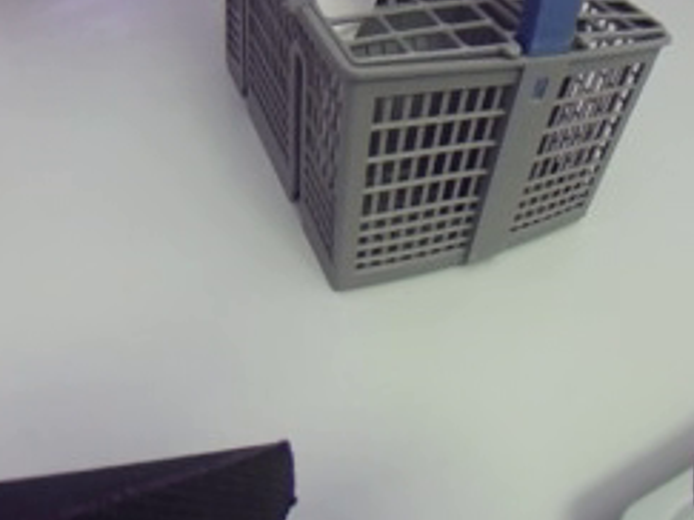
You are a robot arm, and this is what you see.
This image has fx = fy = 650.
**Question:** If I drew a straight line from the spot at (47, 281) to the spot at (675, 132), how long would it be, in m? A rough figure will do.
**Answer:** My estimate is 0.40 m.

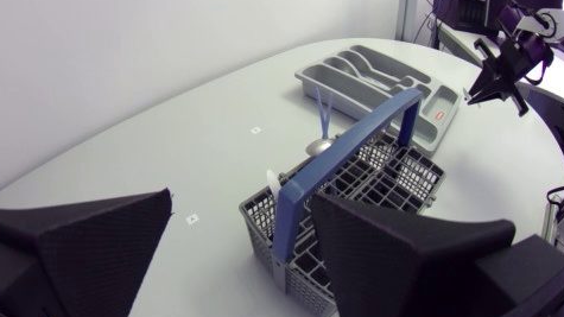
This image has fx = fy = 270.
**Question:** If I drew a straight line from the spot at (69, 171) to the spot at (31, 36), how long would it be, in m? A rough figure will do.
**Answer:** My estimate is 0.32 m.

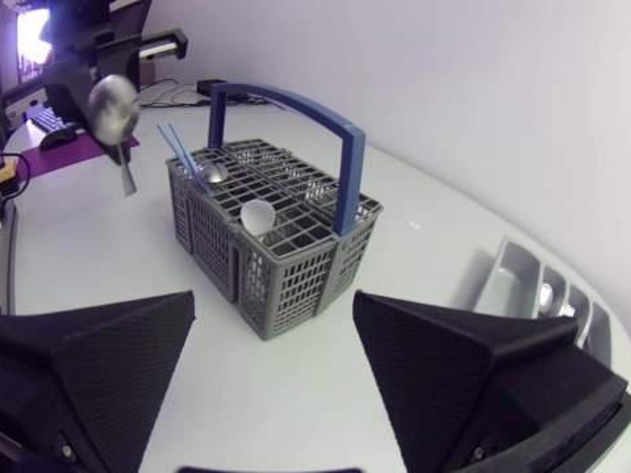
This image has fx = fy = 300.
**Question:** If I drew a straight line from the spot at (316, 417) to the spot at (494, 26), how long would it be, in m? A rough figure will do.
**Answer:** My estimate is 0.79 m.

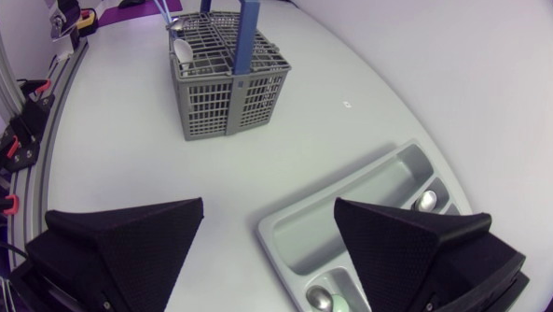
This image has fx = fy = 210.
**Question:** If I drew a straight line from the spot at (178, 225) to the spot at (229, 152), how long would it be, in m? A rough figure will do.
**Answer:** My estimate is 0.24 m.

